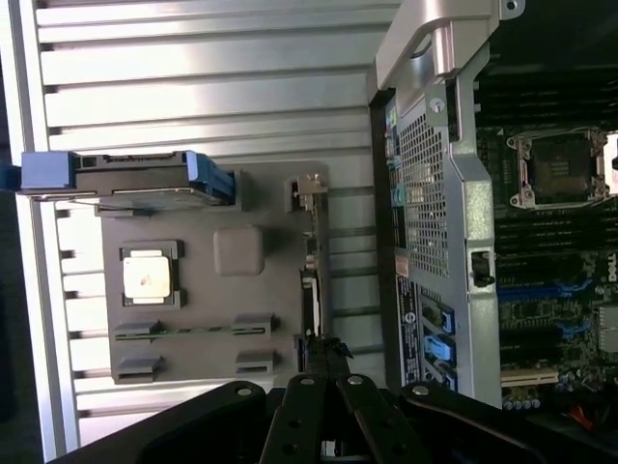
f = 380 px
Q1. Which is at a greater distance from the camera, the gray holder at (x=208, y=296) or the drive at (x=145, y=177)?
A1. The more distant is the gray holder.

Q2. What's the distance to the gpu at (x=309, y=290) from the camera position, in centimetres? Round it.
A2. It's 30 centimetres away.

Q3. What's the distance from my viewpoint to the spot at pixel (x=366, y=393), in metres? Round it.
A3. It's roughly 0.10 metres from the lens.

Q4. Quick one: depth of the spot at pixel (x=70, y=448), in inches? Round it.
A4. Maybe 15 inches.

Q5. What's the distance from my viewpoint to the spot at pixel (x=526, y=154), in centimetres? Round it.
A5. Depth: 36 centimetres.

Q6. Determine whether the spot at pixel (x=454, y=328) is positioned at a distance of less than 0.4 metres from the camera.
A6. yes

